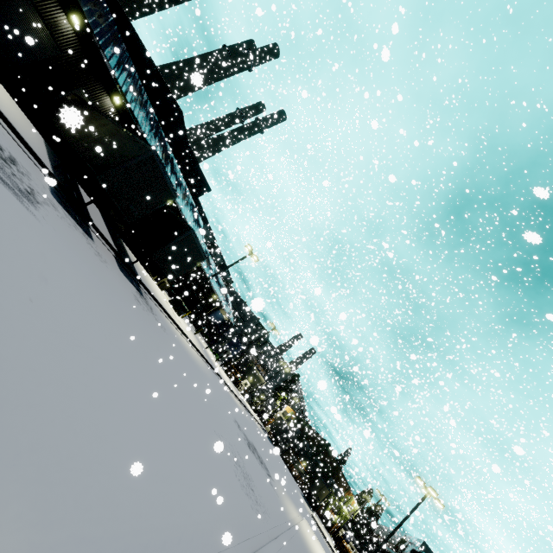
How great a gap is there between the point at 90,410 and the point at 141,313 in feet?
31.2

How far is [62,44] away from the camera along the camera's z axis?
64.2 ft

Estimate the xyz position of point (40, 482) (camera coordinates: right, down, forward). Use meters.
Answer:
(-2.74, 2.39, 3.20)

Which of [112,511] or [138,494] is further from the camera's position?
[138,494]

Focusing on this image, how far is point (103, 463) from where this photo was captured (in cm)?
442

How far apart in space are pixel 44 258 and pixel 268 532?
12866 mm

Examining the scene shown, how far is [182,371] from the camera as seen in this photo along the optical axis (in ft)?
48.4

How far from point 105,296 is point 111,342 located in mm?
2780

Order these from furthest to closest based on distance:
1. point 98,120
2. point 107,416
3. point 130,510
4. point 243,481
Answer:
point 98,120, point 243,481, point 107,416, point 130,510

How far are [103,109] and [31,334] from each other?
25.6 m

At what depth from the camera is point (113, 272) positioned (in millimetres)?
13414

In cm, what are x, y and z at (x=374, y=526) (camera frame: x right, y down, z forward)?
(358, 912, 1009)

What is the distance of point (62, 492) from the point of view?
3.39 metres

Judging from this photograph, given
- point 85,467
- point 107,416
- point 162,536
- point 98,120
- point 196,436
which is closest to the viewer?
point 85,467

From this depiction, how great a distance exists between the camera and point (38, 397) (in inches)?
156

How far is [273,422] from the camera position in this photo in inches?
2112

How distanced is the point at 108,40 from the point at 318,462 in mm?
74365

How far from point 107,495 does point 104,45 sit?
76.2 feet

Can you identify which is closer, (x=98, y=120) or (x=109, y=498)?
(x=109, y=498)

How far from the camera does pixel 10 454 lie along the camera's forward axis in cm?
308

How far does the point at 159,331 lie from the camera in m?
15.4

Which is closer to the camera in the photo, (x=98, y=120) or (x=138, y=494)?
(x=138, y=494)

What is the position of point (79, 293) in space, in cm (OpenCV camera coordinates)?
(-553, 47, 775)
